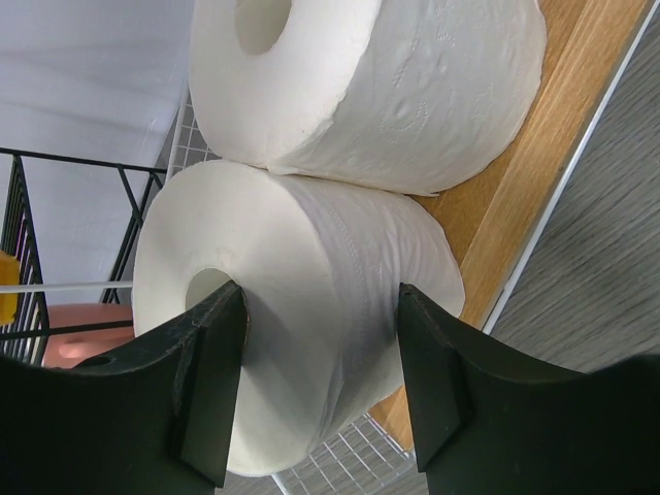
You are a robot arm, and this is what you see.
real distance point (593,419) to point (58,96) (inches):
19.7
spatial distance point (405,229) to point (150,89) (inches):
15.6
camera depth of point (392,216) (inches):
6.3
point (641,471) depth from viewpoint (inches):
1.4
